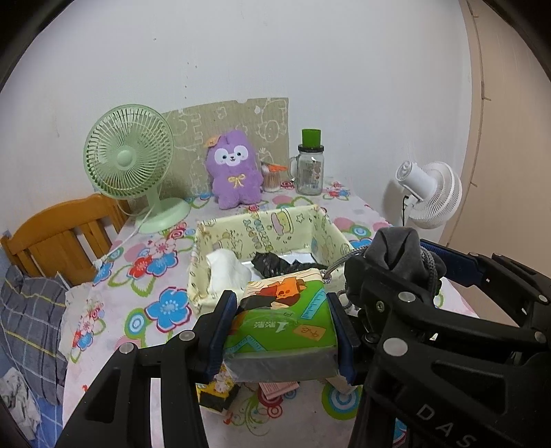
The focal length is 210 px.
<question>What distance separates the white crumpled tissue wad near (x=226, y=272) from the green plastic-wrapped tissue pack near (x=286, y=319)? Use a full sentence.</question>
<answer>Measured in 3D, the distance from the white crumpled tissue wad near (x=226, y=272) to the green plastic-wrapped tissue pack near (x=286, y=319) is 18.2 centimetres.</answer>
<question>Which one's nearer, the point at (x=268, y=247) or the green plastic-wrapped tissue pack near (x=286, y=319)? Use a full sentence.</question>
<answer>Checking the point at (x=268, y=247) against the green plastic-wrapped tissue pack near (x=286, y=319), the one with less depth is the green plastic-wrapped tissue pack near (x=286, y=319).</answer>
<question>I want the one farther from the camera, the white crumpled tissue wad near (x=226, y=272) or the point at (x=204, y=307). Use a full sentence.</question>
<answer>Of the white crumpled tissue wad near (x=226, y=272) and the point at (x=204, y=307), the one sitting further away is the white crumpled tissue wad near (x=226, y=272).</answer>
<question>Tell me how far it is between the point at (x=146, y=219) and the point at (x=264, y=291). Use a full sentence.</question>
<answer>Taking depth into account, the point at (x=146, y=219) and the point at (x=264, y=291) are 50.9 centimetres apart.</answer>
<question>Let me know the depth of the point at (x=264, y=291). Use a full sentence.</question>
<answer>The range from the camera to the point at (x=264, y=291) is 12.8 centimetres.</answer>
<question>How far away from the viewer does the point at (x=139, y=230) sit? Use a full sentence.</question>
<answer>The distance from the camera to the point at (x=139, y=230) is 47.7 centimetres.</answer>
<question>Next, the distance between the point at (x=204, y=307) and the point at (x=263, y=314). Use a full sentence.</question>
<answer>The actual distance between the point at (x=204, y=307) and the point at (x=263, y=314) is close to 11.6 centimetres.</answer>
